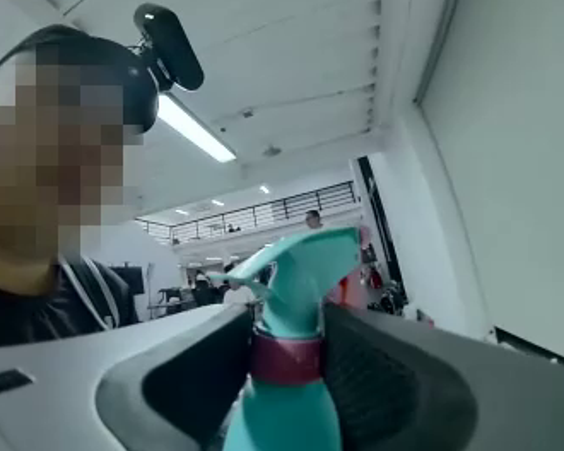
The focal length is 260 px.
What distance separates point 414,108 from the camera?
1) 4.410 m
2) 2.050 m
2) 2.050 m

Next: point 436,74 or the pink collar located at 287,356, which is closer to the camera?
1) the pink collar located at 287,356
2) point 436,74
1) the pink collar located at 287,356

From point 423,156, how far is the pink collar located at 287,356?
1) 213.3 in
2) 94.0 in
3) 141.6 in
2) 94.0 in

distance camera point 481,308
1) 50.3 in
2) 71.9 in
2) 71.9 in

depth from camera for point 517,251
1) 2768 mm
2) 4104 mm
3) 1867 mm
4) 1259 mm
4) 1259 mm

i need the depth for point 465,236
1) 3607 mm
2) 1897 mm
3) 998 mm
2) 1897 mm

